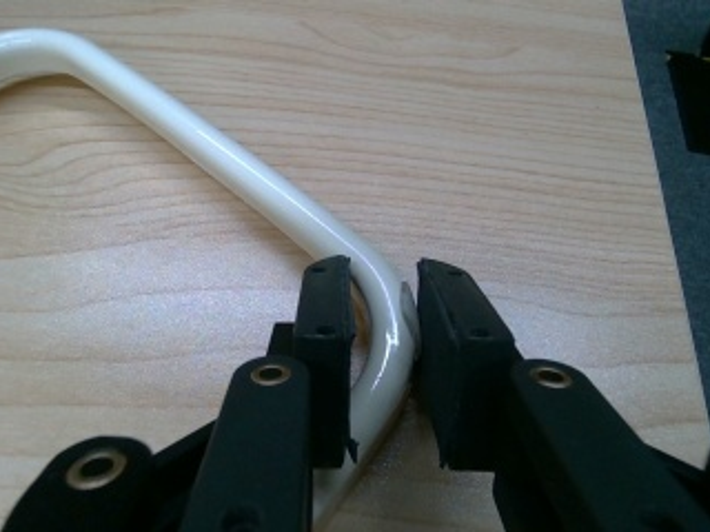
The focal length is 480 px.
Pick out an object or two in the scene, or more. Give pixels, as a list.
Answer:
- ring [205,142]

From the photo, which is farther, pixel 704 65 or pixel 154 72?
pixel 704 65

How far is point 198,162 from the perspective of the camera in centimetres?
12.7

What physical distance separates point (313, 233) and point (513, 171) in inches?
2.86

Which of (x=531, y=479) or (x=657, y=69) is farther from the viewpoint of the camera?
(x=657, y=69)

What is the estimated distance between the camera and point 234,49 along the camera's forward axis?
0.164 meters

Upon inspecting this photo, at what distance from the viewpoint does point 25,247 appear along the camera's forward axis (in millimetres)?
123

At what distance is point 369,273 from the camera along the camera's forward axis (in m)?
0.092

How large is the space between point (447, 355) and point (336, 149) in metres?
0.085

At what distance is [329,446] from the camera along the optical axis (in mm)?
74

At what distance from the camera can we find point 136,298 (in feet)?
0.383

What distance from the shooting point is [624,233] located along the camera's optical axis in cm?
13.2

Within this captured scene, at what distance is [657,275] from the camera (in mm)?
126

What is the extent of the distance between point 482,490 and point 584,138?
0.355 feet

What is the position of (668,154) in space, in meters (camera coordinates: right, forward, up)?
(0.660, 1.029, 0.236)

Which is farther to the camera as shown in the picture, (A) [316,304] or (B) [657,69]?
(B) [657,69]

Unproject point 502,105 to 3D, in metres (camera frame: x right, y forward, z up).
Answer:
(0.047, 0.155, 0.051)

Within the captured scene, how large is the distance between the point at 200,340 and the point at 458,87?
0.113m
